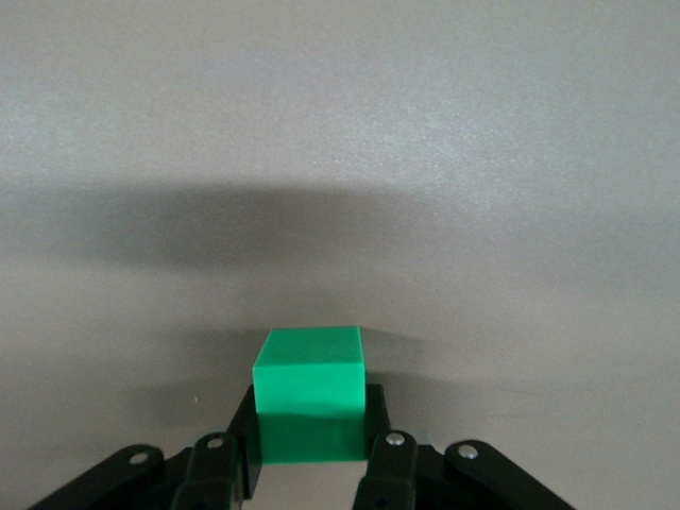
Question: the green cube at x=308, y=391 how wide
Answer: 3.4 cm

